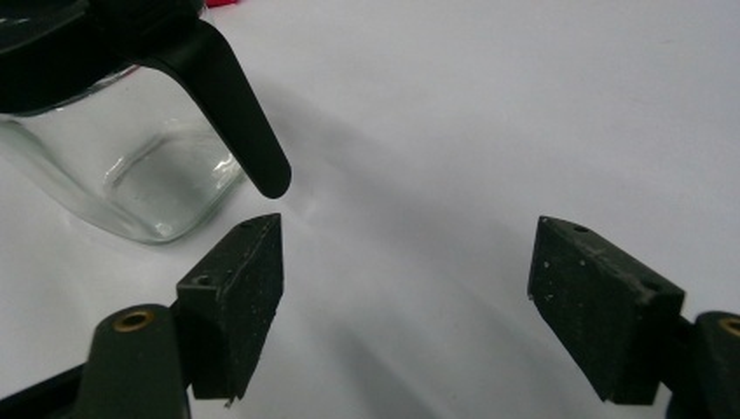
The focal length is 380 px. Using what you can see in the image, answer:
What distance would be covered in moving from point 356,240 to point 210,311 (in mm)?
83

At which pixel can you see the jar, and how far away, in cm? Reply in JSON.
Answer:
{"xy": [131, 184], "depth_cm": 17.5}

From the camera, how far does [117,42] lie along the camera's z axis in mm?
95

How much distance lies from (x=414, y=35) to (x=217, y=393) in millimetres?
217

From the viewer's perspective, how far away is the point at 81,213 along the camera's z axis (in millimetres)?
167

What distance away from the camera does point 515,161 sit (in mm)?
156

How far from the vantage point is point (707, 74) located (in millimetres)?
173

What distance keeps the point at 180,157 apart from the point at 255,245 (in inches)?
5.02

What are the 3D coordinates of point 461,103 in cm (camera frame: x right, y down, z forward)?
(4.4, -5.1, 18.3)

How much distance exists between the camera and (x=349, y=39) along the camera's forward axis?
23.4 cm

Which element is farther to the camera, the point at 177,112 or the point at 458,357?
the point at 177,112

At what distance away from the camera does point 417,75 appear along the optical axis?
20.1cm

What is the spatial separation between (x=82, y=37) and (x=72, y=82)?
0.46 inches

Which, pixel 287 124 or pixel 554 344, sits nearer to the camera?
pixel 554 344

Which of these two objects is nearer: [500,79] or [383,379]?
[383,379]

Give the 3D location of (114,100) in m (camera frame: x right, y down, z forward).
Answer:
(-0.149, -0.064, 0.220)

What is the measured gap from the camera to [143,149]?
0.622 feet

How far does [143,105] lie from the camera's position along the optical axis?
0.698ft
